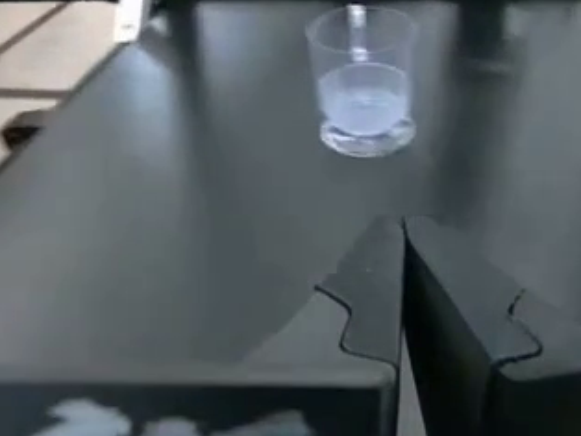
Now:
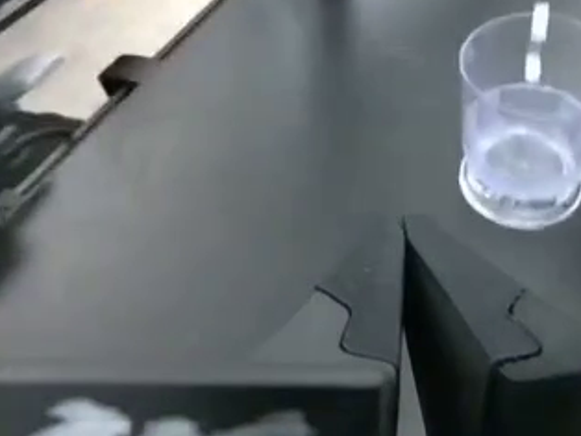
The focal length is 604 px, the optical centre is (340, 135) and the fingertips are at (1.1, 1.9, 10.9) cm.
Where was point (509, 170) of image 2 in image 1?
[357, 115]
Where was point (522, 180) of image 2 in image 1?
[367, 120]
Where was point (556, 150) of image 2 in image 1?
[385, 105]
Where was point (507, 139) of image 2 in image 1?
[352, 103]
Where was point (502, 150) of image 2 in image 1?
[350, 109]
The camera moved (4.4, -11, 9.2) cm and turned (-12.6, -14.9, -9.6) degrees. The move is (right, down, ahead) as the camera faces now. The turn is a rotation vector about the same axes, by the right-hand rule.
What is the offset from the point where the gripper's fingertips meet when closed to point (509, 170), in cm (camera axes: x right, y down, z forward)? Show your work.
Same point in image 1: (357, 115)
Lens distortion: small
With the camera's turn undone = (357, 115) rotated by (12.6, 14.9, 9.6) degrees = (537, -8)
Disparity in y = -8 - 170 = -178 px
Pixels from centre = -8 - 135 = -143 px
Depth = (focal length * move down - pixels from centre * move ahead) / disparity = (604 * (-11) - (-143) * 9.2) / (-178) = (-6644 - (-1315.6)) / (-178) = -5328.4 / (-178) = 29.9 cm
Right of the camera = (x - centre x) * depth / focal length = (509 - 340) * 29.9 / 604 = 8.4 cm
Down from the camera = (y - centre y) * depth / focal length = (170 - 135) * 29.9 / 604 = 1.7 cm
From the fingertips = (right, down, depth) - fingertips = (8.4, 1.7, 29.9) - (1.1, 1.9, 10.9) = (7.3, -0.2, 19.0) cm
Between the fingers? no
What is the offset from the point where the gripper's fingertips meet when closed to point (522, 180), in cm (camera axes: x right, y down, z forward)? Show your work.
Same point in image 1: (367, 120)
Lens distortion: small
With the camera's turn undone = (367, 120) rotated by (12.6, 14.9, 9.6) degrees = (547, -1)
Disparity in y = -1 - 180 = -181 px
Pixels from centre = -1 - 135 = -136 px
Depth = (focal length * move down - pixels from centre * move ahead) / disparity = (604 * (-11) - (-136) * 9.2) / (-181) = (-6644 - (-1251.2)) / (-181) = -5392.8 / (-181) = 29.8 cm
Right of the camera = (x - centre x) * depth / focal length = (522 - 340) * 29.8 / 604 = 9.0 cm
Down from the camera = (y - centre y) * depth / focal length = (180 - 135) * 29.8 / 604 = 2.2 cm
From the fingertips = (right, down, depth) - fingertips = (9.0, 2.2, 29.8) - (1.1, 1.9, 10.9) = (7.9, 0.3, 18.9) cm
Between the fingers? no
